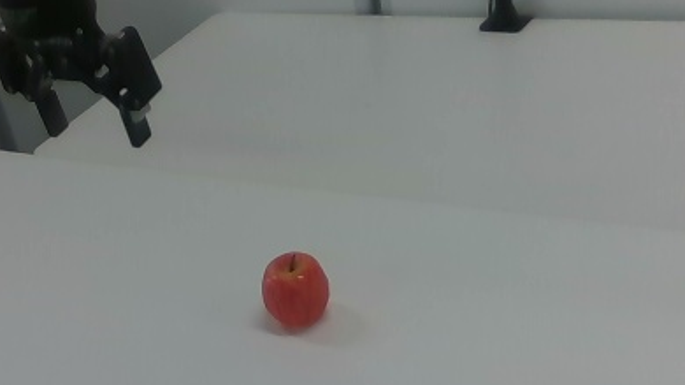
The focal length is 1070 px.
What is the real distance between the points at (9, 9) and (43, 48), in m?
0.056
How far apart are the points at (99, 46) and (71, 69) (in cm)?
3.1
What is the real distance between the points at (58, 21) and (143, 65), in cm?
7.4
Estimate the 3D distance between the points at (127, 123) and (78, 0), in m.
0.109
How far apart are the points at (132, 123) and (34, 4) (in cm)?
12.9
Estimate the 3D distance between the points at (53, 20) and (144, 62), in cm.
7.9
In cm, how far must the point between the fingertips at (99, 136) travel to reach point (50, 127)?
4.6
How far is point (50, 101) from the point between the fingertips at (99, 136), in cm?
5.3
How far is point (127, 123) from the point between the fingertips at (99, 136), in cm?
5.4
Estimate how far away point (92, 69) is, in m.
0.862
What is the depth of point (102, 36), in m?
0.847
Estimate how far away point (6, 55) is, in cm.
89.7
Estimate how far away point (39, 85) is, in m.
0.895
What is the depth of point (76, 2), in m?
0.825
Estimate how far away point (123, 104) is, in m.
0.866
